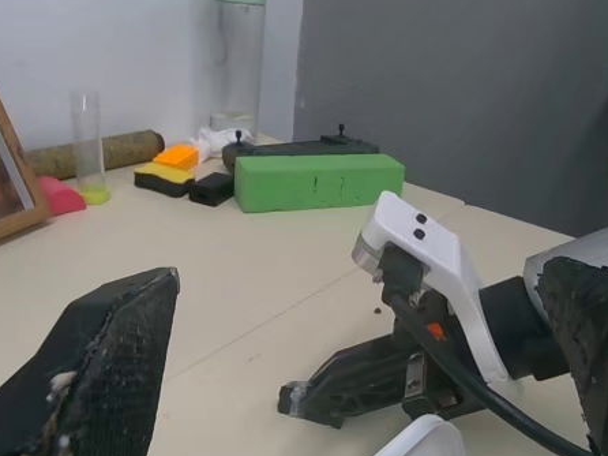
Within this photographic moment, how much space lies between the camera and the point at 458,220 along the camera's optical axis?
0.636 metres

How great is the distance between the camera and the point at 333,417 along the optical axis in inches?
11.87

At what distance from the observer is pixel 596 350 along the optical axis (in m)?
0.081

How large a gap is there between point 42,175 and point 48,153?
0.089 feet

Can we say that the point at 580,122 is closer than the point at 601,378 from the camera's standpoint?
No

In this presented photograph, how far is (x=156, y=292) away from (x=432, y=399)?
0.629ft

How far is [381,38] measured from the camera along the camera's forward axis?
869 mm

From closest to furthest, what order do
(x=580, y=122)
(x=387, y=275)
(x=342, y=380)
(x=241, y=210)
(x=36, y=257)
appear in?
1. (x=387, y=275)
2. (x=342, y=380)
3. (x=36, y=257)
4. (x=241, y=210)
5. (x=580, y=122)

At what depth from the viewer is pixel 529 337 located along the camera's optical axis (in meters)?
0.228

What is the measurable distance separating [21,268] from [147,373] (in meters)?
0.421

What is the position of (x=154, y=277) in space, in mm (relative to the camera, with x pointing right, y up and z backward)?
(-26, -9, -94)

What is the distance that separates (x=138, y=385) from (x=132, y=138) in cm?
65.2

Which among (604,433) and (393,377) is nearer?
(604,433)

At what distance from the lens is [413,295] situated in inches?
8.86

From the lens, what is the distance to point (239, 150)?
682 millimetres

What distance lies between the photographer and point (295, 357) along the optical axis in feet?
1.191

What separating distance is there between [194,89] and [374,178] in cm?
30.4

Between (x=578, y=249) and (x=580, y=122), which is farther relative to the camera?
(x=580, y=122)

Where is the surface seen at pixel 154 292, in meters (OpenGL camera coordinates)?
(-0.025, -0.011, -0.091)

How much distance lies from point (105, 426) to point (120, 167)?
25.58 inches

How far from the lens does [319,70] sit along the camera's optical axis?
916 millimetres

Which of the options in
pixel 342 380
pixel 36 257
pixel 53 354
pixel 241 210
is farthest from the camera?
pixel 241 210

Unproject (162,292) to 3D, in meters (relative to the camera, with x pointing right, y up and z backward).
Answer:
(-0.025, -0.012, -0.096)
